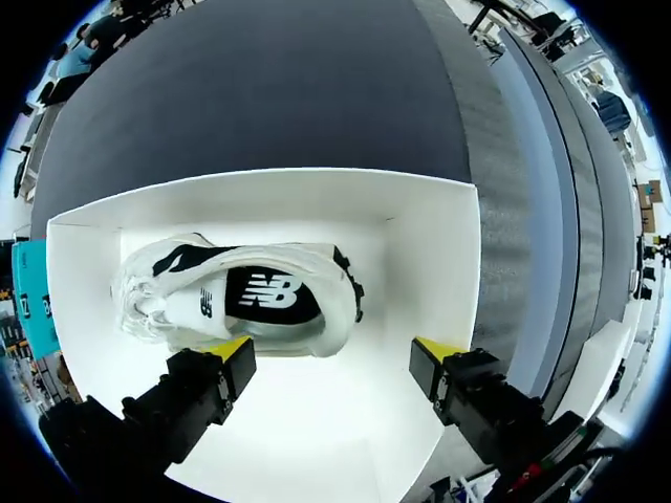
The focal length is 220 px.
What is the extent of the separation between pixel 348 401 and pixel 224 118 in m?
0.380

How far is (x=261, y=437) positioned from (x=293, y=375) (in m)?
0.135

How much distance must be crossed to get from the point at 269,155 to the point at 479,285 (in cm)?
29.3

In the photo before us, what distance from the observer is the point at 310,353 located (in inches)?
5.51

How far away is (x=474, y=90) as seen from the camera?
0.734 ft

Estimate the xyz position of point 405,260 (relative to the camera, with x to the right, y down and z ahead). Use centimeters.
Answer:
(5.9, 0.3, 17.6)

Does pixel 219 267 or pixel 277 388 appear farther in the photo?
pixel 277 388

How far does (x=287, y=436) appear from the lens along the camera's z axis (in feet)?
0.750

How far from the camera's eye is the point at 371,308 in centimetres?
22.5

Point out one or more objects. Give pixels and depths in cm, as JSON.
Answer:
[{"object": "box floor", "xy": [315, 398], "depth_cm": 22.8}, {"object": "shoe", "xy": [242, 299], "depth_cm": 18.1}]

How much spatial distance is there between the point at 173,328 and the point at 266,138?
21.3 cm

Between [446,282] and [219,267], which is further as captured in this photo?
[219,267]

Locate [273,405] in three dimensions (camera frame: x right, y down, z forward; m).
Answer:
(-0.076, 0.186, 0.226)

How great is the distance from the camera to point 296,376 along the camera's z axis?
225 mm

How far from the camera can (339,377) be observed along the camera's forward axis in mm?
227

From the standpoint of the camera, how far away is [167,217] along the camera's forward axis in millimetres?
176

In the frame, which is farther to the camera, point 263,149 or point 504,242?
point 504,242

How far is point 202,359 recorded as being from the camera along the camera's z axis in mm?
71
